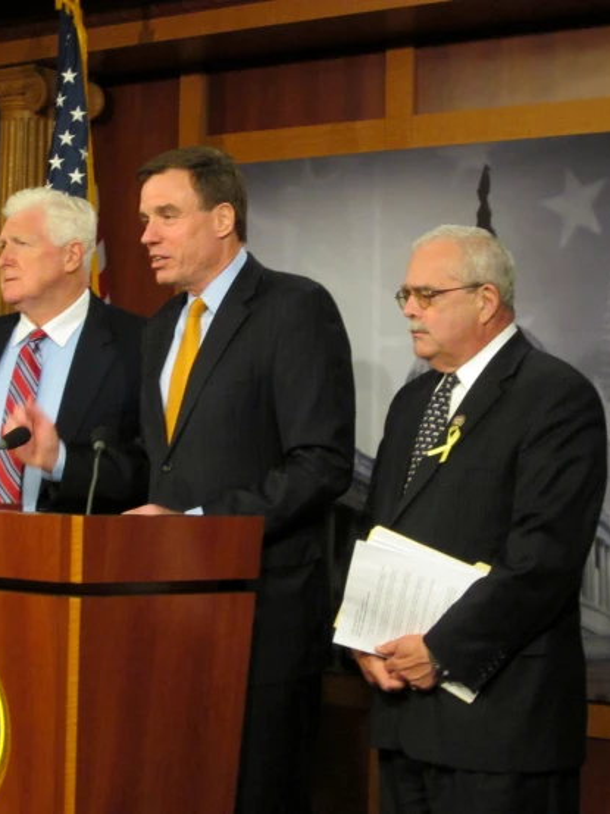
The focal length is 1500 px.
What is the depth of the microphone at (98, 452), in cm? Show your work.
Opposite edges: (99, 427), (91, 513)
Real span across the view ~ 14.8 cm
Apparent span = sqrt((99 - 91)**2 + (513 - 427)**2) = 86 px
Depth = focal length * real span / apparent span = 1500 * 14.8 / 86 = 258.1 cm
